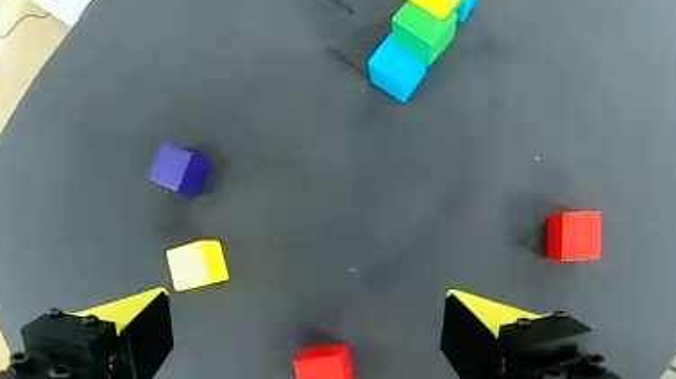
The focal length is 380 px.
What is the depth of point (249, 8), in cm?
31.2
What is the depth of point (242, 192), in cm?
27.7
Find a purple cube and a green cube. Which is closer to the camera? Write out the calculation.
Purple cube: at (177, 168), depth ≈ 26.3 cm
Green cube: at (424, 34), depth ≈ 20.7 cm
Depths: 20.7 < 26.3
Answer: green cube
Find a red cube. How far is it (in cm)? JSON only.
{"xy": [326, 378], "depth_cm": 20.4}
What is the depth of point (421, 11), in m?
0.210
